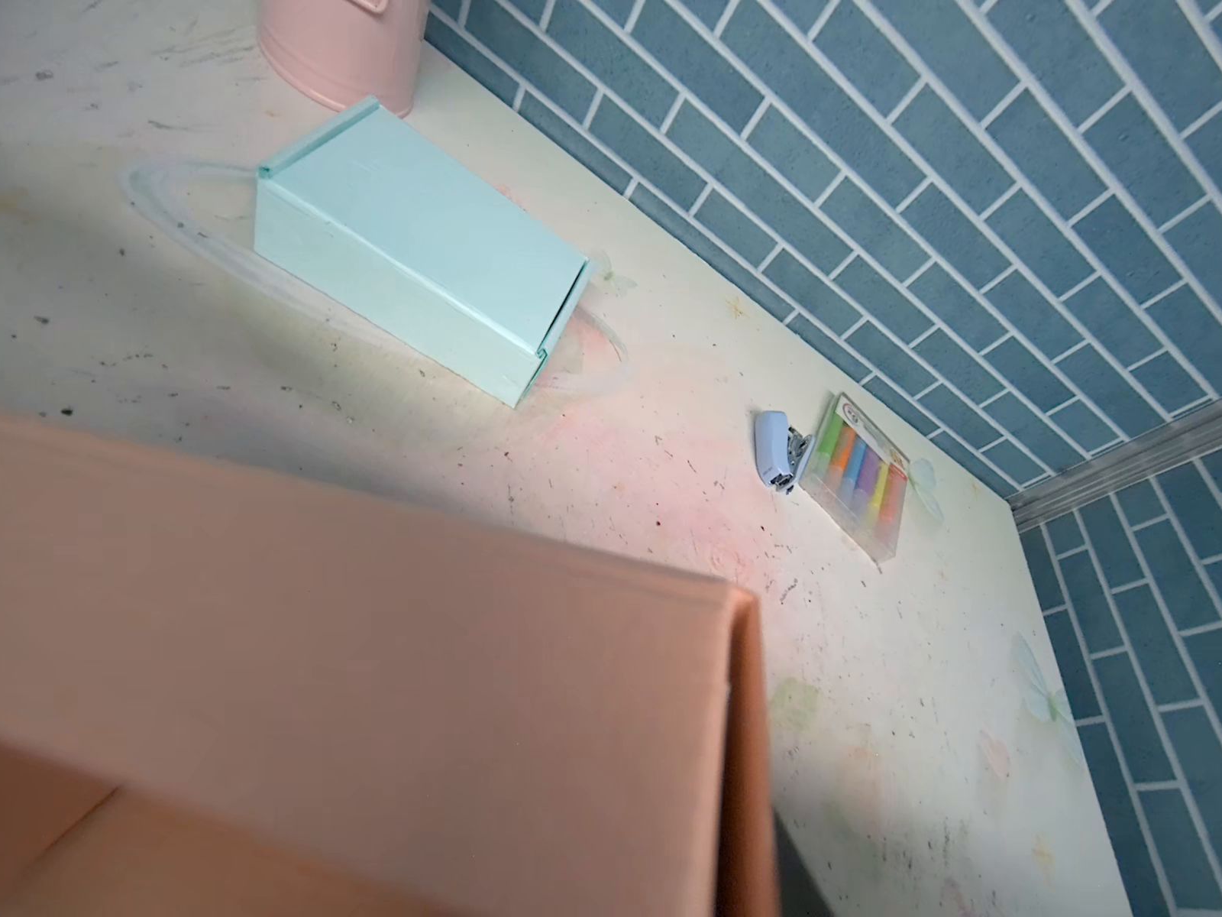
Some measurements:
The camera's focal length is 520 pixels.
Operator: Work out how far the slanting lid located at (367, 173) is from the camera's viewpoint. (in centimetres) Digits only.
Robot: 27.7
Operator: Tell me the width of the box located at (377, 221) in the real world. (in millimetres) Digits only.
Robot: 109
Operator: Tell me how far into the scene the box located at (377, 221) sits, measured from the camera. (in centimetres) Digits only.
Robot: 26.6
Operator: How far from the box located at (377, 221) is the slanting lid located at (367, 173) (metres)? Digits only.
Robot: 0.033
